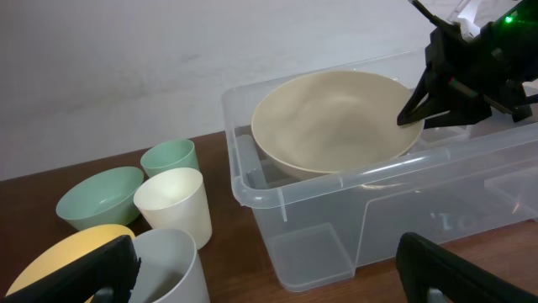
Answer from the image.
If air were blown at the green bowl at pixel column 96, row 204 from the photo's middle outward, which way would the green bowl at pixel column 96, row 204 be pushed, right or left?
left
If this photo were rotated 360 degrees, which side would the green bowl at pixel column 96, row 204 be on, right or left?
left
